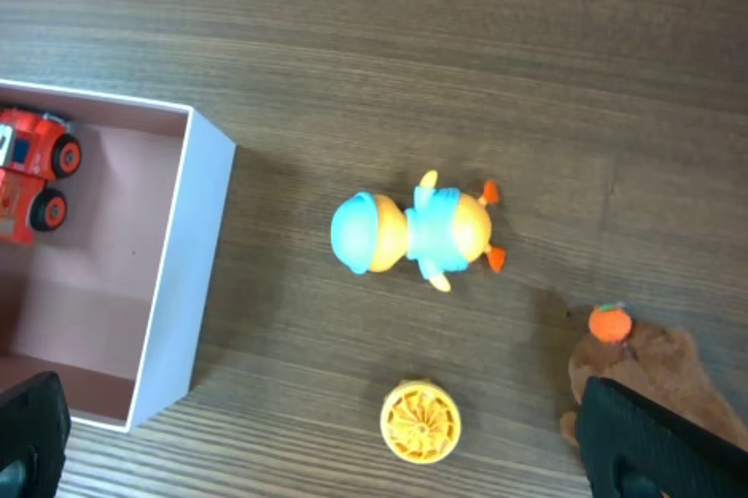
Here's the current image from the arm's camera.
Looking at the yellow disc at column 420, row 424, how wide is it? Give it in cm. Use a full sentence.
The yellow disc at column 420, row 424 is roughly 5.2 cm across.
From where this photo was taken, how far away is the yellow disc at column 420, row 424? Give it in cm. Use a full sentence.
The camera sees the yellow disc at column 420, row 424 at a depth of 33.3 cm.
